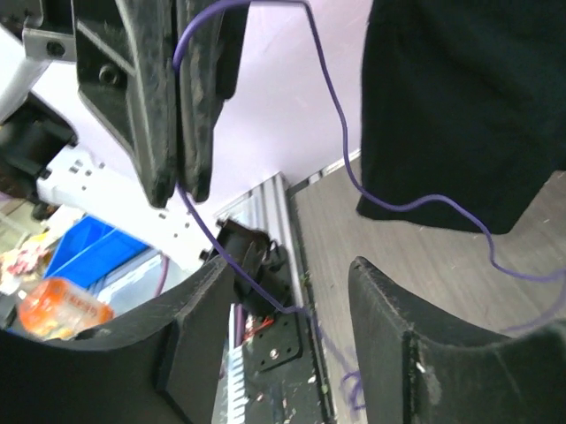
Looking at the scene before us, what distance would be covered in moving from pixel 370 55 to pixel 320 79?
1.404 feet

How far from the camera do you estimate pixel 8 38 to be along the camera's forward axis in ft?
0.844

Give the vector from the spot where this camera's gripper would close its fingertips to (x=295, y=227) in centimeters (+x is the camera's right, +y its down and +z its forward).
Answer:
(2.1, 0.7, 50.8)

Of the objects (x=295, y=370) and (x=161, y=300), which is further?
(x=295, y=370)

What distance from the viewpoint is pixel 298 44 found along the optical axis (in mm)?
635

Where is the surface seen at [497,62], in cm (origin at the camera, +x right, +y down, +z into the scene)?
(16.1, -11.2, 28.0)

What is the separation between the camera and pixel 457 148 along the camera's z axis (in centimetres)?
31.2

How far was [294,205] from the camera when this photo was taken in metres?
0.696

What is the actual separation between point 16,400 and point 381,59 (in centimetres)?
27.8

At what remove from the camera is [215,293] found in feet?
0.368

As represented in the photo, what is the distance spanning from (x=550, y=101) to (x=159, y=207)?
333 mm

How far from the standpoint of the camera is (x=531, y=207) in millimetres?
420

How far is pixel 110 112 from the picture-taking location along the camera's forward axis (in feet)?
0.430

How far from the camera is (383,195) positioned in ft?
1.128

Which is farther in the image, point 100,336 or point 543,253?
point 543,253

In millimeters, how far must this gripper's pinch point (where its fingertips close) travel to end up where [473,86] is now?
231

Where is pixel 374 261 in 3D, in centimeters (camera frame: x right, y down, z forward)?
(12.2, 6.5, 50.2)

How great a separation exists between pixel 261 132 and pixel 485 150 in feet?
1.569

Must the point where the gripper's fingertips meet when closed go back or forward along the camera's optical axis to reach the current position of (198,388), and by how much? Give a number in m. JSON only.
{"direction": "back", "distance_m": 0.056}

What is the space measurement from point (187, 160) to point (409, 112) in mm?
240

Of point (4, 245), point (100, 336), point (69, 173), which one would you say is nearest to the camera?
point (100, 336)

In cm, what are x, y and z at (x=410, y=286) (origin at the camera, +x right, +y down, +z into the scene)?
(15.1, 8.8, 44.5)

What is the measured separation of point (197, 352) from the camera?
0.301ft

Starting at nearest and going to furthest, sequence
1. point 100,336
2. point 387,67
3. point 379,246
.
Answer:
point 100,336
point 387,67
point 379,246

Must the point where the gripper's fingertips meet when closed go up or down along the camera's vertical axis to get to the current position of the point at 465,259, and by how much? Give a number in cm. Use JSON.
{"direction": "down", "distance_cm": 3.4}

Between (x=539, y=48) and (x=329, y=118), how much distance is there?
447mm

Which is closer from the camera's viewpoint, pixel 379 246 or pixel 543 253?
pixel 543 253
